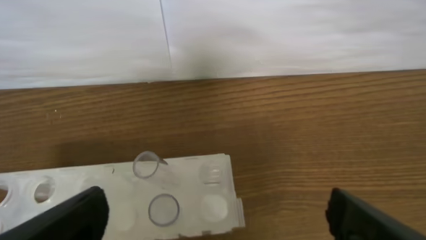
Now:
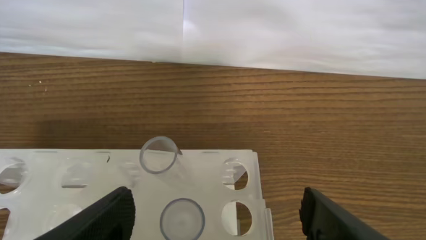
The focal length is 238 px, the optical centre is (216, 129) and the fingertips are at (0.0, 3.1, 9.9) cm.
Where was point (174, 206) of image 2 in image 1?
[157, 200]
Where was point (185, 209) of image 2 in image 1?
[166, 201]
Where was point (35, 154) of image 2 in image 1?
[60, 171]
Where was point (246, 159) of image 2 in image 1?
[221, 162]
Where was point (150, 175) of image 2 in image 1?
[142, 179]
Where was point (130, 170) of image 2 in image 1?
[132, 177]
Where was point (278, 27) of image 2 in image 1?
[251, 42]
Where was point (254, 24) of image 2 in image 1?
[230, 42]
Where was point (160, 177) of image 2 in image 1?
[148, 180]
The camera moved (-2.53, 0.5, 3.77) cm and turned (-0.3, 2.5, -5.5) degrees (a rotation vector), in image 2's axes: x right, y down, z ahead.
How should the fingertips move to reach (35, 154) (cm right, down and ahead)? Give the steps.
Same point in image 1: (60, 171)
Lens distortion: small
Corrected for the turn = (60, 171) rotated by (0.3, -2.5, 5.5) degrees = (41, 155)
Parallax in x = 41 - 35 = 6 px, too small to triangulate
Estimated depth ~ 13.3 cm
Right of the camera = (x - centre x) * depth / focal length = (35 - 216) * 13.3 / 238 = -10.1 cm
Down from the camera = (y - centre y) * depth / focal length = (154 - 129) * 13.3 / 238 = 1.4 cm
Offset = (right, down, depth) - fingertips = (-10.1, 1.4, 13.3) - (0.0, 3.1, 9.9) = (-10.1, -1.7, 3.4) cm
Is that point where the fingertips would close? no
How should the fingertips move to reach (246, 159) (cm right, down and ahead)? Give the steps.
Same point in image 1: (221, 162)
Lens distortion: small
Corrected for the turn = (221, 162) rotated by (0.3, -2.5, 5.5) degrees = (208, 161)
Parallax in x = 208 - 246 = -38 px
Pixels from centre = 208 - 216 = -8 px
Depth = (focal length * move right - pixels from centre * move ahead) / parallax = (238 * (-2.53) - (-8) * 3.77) / (-38) = (-602.14 - (-30.16)) / (-38) = -571.98 / (-38) = 15.1 cm
Right of the camera = (x - centre x) * depth / focal length = (246 - 216) * 15.1 / 238 = 1.9 cm
Down from the camera = (y - centre y) * depth / focal length = (159 - 129) * 15.1 / 238 = 1.9 cm
Offset = (right, down, depth) - fingertips = (1.9, 1.9, 15.1) - (0.0, 3.1, 9.9) = (1.9, -1.2, 5.2) cm
Is that point where the fingertips would close? no
